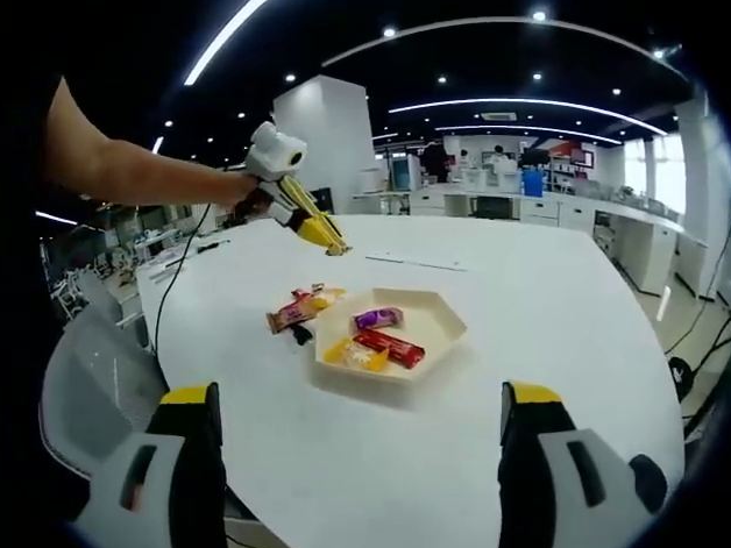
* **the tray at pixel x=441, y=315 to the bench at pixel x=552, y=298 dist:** 24.4 cm
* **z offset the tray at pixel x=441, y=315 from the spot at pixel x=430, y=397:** 11.8 cm
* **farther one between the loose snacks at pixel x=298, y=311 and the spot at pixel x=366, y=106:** the spot at pixel x=366, y=106
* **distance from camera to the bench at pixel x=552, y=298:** 37.0 cm
